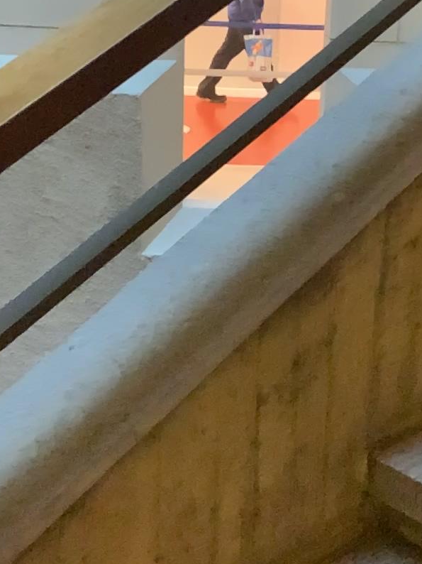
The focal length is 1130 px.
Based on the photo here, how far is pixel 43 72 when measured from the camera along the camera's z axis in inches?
49.3

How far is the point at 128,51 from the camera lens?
1.30m

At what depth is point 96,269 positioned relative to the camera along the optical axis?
1576 mm

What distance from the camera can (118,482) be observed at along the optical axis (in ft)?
4.60

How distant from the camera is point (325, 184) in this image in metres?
1.64

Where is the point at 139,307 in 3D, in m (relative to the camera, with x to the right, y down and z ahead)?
(-0.10, 0.03, 1.58)

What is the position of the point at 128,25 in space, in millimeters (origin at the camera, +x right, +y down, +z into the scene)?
(-96, -300, 1312)

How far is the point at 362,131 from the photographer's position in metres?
1.74

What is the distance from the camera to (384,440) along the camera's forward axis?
1.75 metres

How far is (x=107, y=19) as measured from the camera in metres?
1.31

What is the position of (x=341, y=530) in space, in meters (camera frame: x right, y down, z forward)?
(0.20, 0.38, 1.75)

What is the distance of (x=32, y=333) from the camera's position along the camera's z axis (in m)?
1.42
